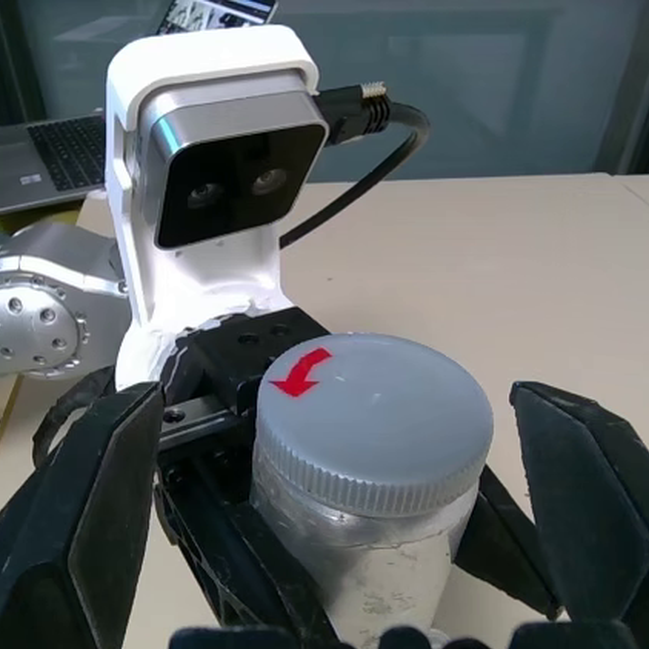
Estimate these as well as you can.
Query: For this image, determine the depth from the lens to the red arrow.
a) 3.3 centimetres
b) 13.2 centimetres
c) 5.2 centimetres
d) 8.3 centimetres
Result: b) 13.2 centimetres
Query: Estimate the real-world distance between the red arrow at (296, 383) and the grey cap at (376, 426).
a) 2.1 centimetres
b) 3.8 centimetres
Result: a) 2.1 centimetres
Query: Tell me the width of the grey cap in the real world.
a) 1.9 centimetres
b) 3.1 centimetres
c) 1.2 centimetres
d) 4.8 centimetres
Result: d) 4.8 centimetres
